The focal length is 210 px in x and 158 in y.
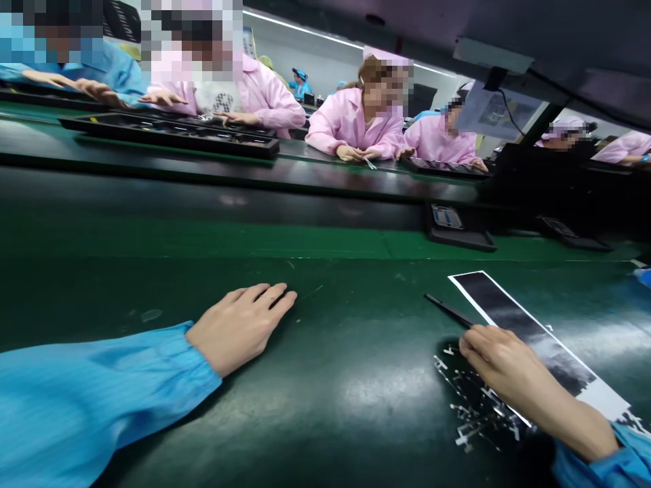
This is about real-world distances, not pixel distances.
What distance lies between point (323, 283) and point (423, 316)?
0.481ft

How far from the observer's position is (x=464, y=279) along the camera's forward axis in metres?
0.312

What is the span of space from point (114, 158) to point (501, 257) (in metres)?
1.550

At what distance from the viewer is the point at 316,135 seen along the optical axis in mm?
949

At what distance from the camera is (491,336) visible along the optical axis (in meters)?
0.177

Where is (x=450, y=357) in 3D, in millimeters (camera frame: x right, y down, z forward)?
(139, 170, 211)

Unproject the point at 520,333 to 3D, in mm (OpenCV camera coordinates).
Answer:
(261, 163, 231)

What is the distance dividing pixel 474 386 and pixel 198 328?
0.273m

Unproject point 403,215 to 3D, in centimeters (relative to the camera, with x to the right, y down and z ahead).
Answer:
(51.1, -25.7, 131.3)

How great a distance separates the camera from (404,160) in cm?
89.4

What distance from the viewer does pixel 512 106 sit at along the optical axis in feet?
1.899

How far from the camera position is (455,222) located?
473 millimetres

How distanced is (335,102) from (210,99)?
1.674ft

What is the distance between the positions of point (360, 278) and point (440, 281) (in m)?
0.131

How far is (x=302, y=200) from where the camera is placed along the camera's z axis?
50.85 inches

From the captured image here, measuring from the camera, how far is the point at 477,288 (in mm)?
296

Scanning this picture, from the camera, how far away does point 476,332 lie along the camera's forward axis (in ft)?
0.633

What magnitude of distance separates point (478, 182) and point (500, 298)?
880 mm
